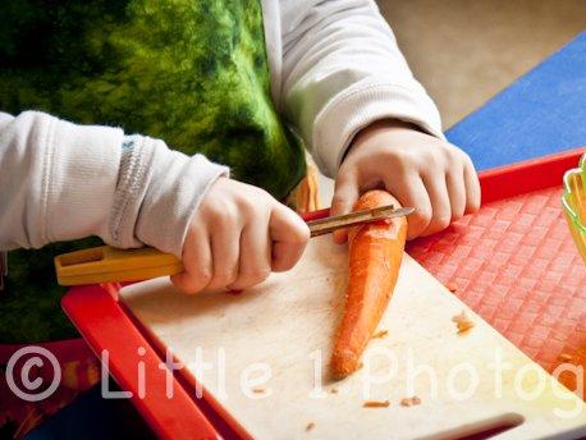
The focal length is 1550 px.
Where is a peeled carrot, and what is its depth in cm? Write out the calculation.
Pixel: (367, 280)
Edges: (344, 376), (389, 195)
Span in pixels = √((389 - 344)² + (376 - 195)²) = 187 px
Actual span ≈ 8.8 cm
Distance from the camera = focal length × actual span / span in pixels = 1550 × 8.8 / 187 = 72.9 cm
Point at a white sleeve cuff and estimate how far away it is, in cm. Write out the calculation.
Pixel: (367, 113)
Edges: (312, 138), (426, 95)
Span in pixels = √((426 - 312)² + (138 - 95)²) = 122 px
Actual span ≈ 6.8 cm
Distance from the camera = focal length × actual span / span in pixels = 1550 × 6.8 / 122 = 86.4 cm
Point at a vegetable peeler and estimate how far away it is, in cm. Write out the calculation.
Pixel: (169, 264)
Edges: (56, 276), (415, 210)
Span in pixels = √((415 - 56)² + (276 - 210)²) = 365 px
Actual span ≈ 17.3 cm
Distance from the camera = focal length × actual span / span in pixels = 1550 × 17.3 / 365 = 73.5 cm
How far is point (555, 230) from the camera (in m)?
0.787
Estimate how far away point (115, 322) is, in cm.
72.6
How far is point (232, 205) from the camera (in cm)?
75.0
